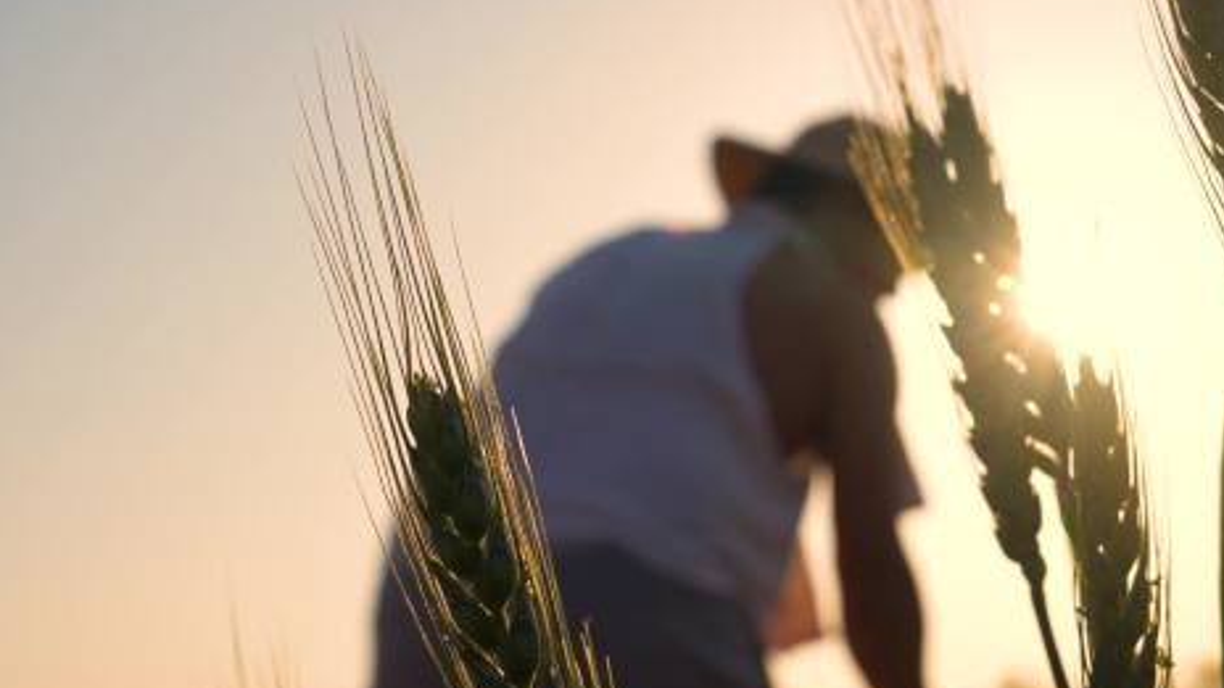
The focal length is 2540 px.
Q: Depth-wise, which is further back, the straw hat or the white tank top?
1: the straw hat
2: the white tank top
A: 1
